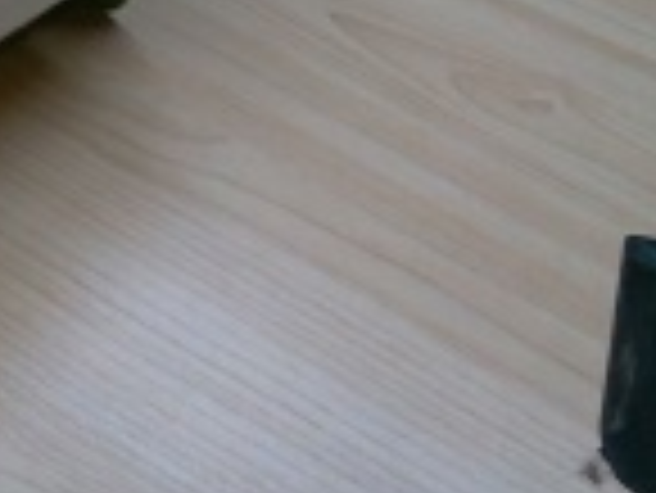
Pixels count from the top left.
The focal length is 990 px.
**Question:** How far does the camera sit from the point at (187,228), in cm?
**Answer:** 22.6 centimeters.

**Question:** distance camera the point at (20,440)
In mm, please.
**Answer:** 186 millimeters.

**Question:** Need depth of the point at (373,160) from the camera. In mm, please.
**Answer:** 250 millimeters.

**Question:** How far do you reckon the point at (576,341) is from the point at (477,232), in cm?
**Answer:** 3.4 centimeters.

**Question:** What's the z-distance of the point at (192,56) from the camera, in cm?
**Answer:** 26.5 centimeters.

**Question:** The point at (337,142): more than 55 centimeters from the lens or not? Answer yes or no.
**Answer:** No.

